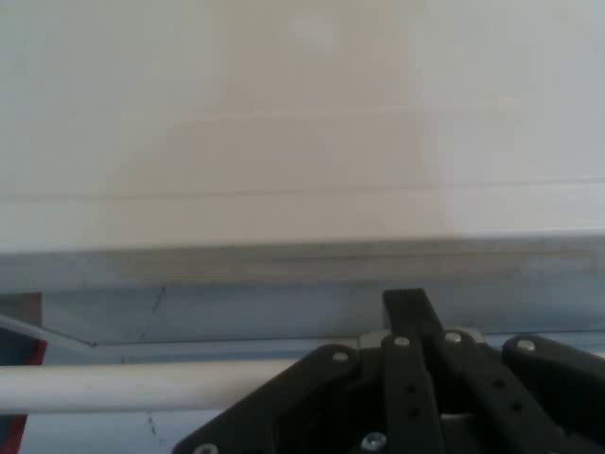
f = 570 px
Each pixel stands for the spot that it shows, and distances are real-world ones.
The distance of the spot at <240, 148> from the spot at <142, 127> is about 4 cm.
The spot at <270, 43> has a depth from the camera of 23 cm.
The z-distance from the camera to the spot at <240, 148> is 22 cm.
From the lens, the spot at <253, 264> is about 22 cm away.
The distance of the spot at <270, 43> from the spot at <129, 182> is about 8 cm.
Straight-line distance, the spot at <253, 264> to the spot at <151, 198>: 5 cm.
